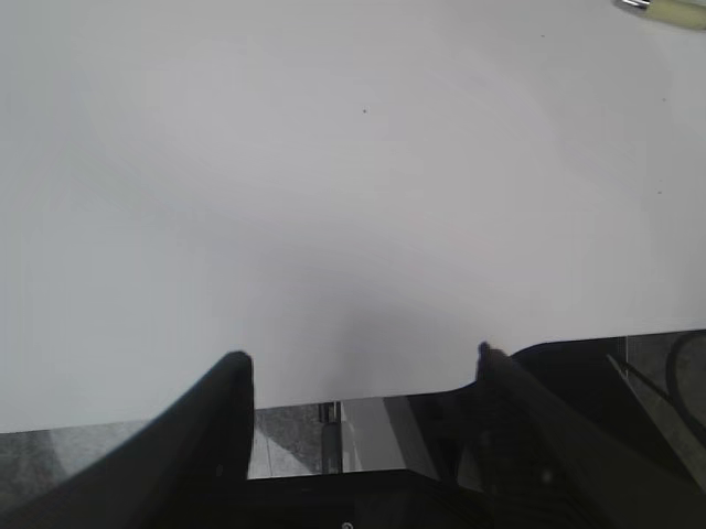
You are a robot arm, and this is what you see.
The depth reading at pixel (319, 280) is 0.317 m.
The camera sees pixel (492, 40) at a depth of 0.310 m.
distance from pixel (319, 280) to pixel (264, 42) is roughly 0.137 m
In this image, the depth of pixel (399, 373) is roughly 0.326 m.
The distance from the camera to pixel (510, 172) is 0.318 m.
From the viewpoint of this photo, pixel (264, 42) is 0.301 m away.
